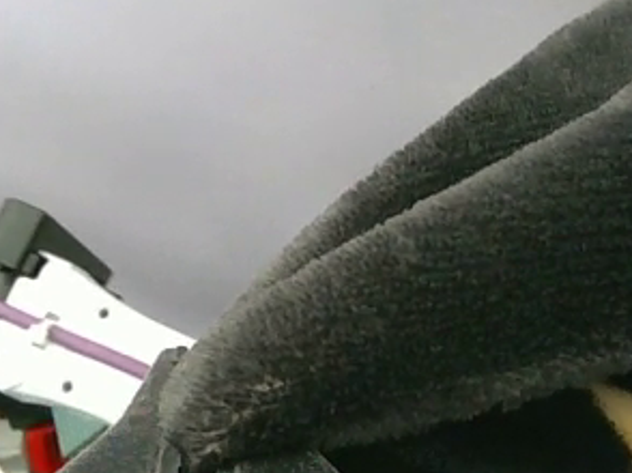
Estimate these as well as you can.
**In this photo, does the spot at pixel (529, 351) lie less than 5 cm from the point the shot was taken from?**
No

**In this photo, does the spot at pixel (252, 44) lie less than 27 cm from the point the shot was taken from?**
No

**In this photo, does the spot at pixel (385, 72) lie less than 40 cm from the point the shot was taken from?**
No

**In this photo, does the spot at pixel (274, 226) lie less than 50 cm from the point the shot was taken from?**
No

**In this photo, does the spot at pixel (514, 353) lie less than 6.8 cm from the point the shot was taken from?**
No

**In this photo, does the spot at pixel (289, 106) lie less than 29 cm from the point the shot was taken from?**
No

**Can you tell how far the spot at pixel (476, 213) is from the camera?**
10.0 cm

